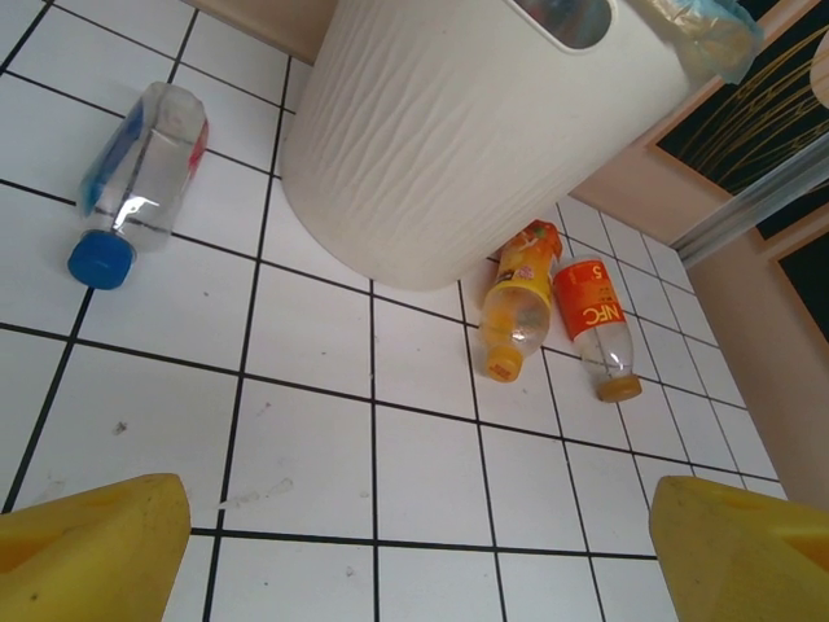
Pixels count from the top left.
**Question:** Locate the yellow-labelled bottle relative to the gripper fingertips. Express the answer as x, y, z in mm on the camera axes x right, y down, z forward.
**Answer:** (97, -42, 379)

